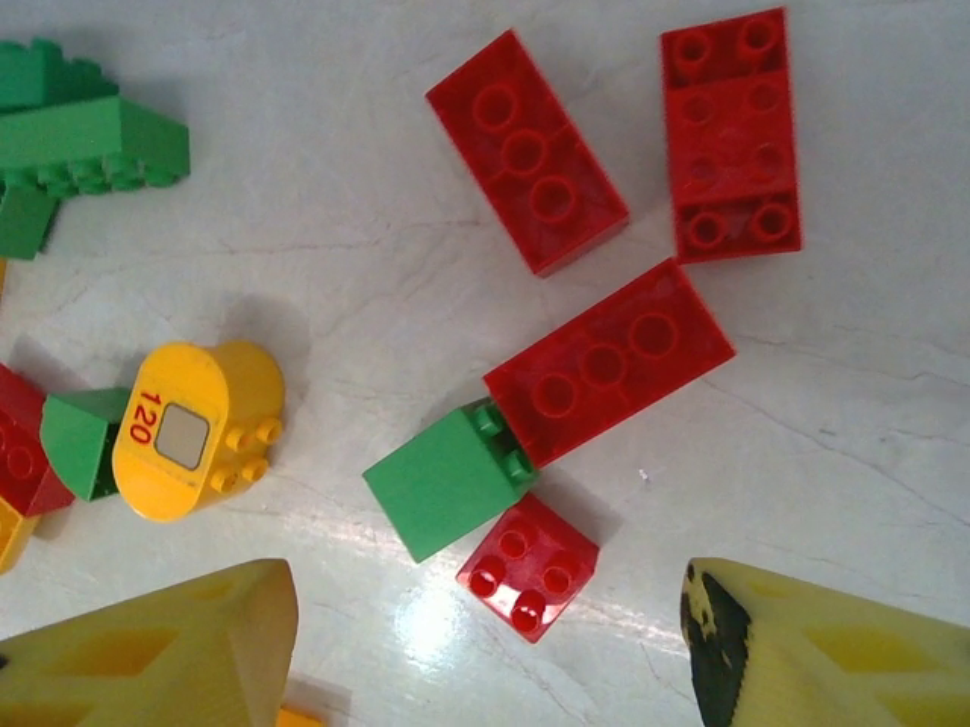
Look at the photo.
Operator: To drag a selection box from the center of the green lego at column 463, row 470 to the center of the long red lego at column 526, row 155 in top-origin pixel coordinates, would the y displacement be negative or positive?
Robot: Negative.
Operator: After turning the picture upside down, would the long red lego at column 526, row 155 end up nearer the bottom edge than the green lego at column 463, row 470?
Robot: Yes.
